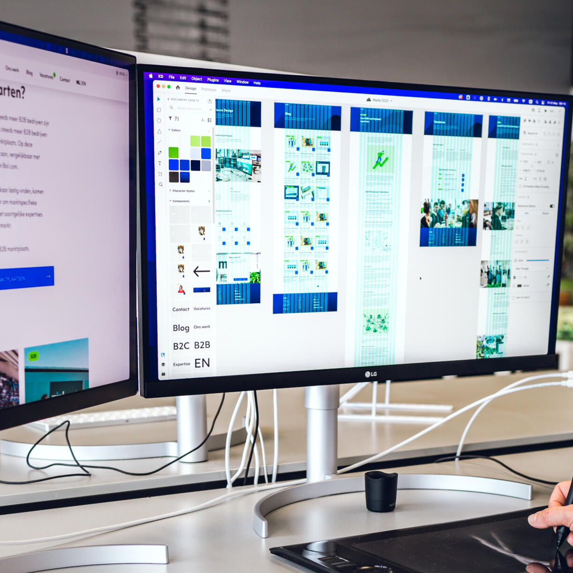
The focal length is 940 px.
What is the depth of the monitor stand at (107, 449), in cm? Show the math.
Edges: (1, 440), (246, 440)
True size ≈ 37.1 cm
Size in the image = 246 - 1 = 245 px
Distance from the camera = focal length · true size / size in the image = 940 · 37.1 / 245 = 142.3 cm
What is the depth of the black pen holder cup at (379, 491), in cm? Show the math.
Edges: (381, 471), (381, 512)
True size ≈ 5.4 cm
Size in the image = 512 - 471 = 41 px
Distance from the camera = focal length · true size / size in the image = 940 · 5.4 / 41 = 123.8 cm
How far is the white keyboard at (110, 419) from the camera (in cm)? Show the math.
Edges: (25, 425), (177, 410)
True size ≈ 26.8 cm
Size in the image = √((177 - 25)² + (425 - 410)²) = 153 px
Distance from the camera = focal length · true size / size in the image = 940 · 26.8 / 153 = 164.7 cm
